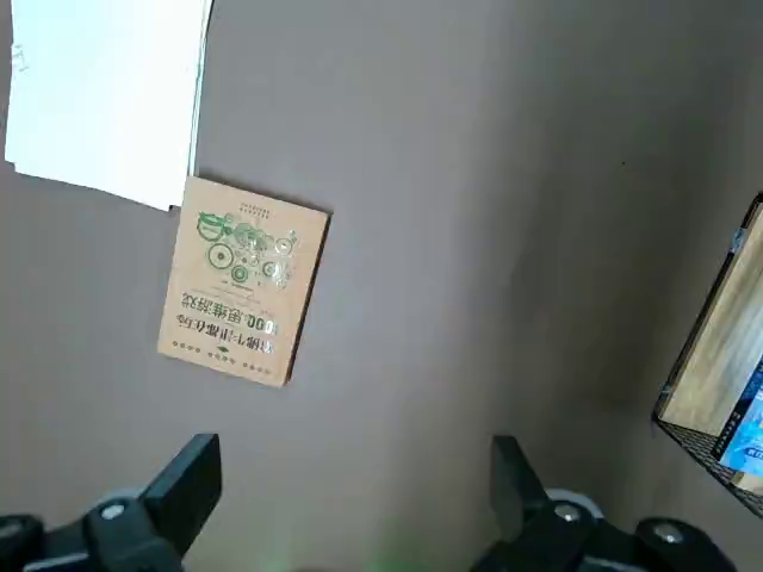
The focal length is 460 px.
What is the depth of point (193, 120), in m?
0.539
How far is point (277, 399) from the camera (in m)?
0.612
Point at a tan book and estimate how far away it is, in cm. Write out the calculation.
Pixel: (247, 247)
Edge pixels: (215, 369), (258, 195)
Apparent span = √((258 - 215)² + (369 - 195)²) = 179 px
Real span ≈ 23.0 cm
Distance from the camera = focal length × real span / apparent span = 460 × 23.0 / 179 = 59.1 cm
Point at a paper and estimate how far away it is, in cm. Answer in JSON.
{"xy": [107, 76], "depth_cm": 53.3}
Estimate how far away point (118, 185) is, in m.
0.560
